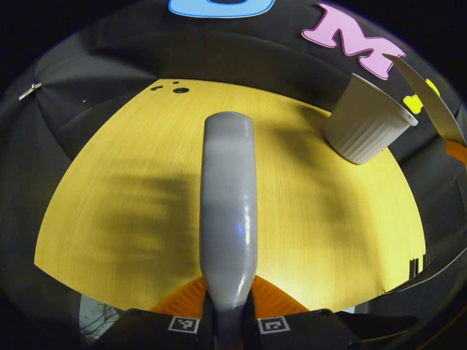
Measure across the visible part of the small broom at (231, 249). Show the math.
Physical size ≈ 3.8 cm
Endpoints: (200, 249), (257, 249)
Size in pixels = 257 - 200 = 57 px
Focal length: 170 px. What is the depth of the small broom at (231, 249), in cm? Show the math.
Distance from the camera = focal length × physical size / size in pixels = 170 × 3.8 / 57 = 11.3 cm
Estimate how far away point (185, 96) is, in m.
0.419
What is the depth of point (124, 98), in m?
0.498
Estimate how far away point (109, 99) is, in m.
0.465
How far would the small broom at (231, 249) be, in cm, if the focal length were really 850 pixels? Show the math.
Distance from the camera = focal length × physical size / size in pixels = 850 × 3.8 / 57 = 56.7 cm
